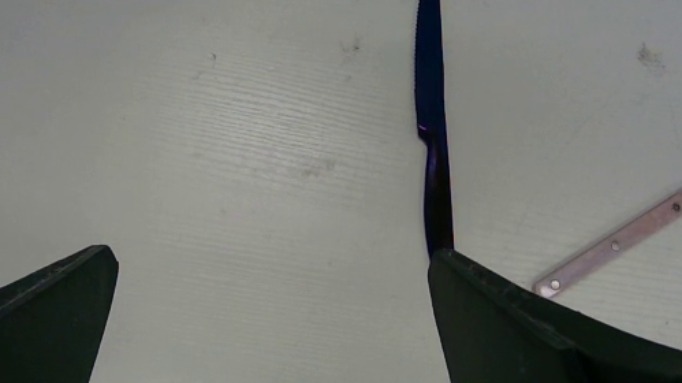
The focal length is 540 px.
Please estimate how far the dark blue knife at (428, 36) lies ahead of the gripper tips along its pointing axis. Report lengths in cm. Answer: 22.6 centimetres.
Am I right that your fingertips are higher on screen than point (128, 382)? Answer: Yes.
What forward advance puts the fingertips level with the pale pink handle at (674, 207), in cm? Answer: 12.7 centimetres.
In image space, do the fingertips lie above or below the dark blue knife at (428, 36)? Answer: Below.
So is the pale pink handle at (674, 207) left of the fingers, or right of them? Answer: Right.
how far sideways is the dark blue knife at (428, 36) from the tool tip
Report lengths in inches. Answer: Right: 3.8 inches.
